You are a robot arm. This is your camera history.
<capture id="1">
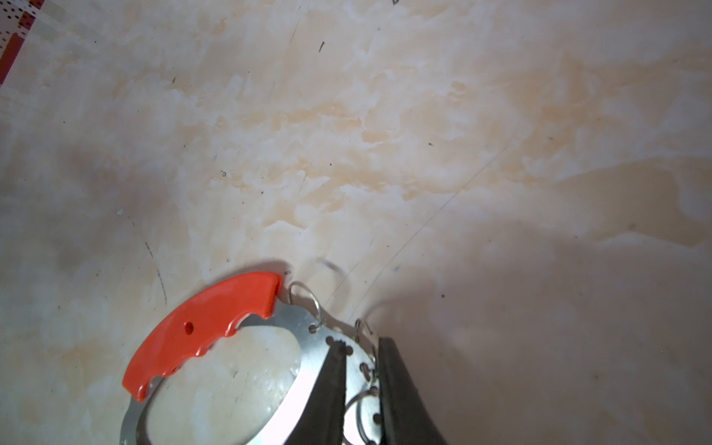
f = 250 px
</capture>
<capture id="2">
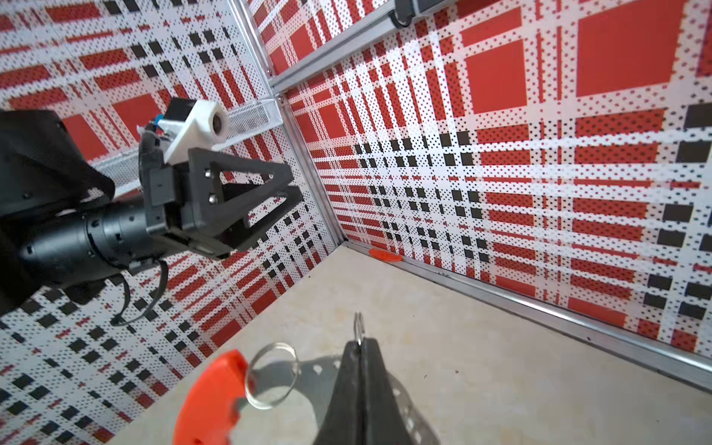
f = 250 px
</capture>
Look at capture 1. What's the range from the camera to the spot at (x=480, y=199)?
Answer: 107 mm
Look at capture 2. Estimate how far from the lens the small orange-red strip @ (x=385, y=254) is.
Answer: 693 mm
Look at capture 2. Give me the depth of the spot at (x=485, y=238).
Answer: 473 mm
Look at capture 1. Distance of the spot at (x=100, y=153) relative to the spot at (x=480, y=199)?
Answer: 293 mm
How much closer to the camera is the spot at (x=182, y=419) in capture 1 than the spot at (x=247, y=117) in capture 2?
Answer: 440 mm
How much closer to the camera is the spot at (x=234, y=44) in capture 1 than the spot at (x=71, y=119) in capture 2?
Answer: 284 mm
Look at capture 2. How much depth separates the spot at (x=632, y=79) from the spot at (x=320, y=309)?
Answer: 360 mm
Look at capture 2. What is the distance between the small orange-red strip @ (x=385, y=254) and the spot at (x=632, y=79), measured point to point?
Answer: 537 mm
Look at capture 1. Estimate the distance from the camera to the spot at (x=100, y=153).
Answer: 215 mm
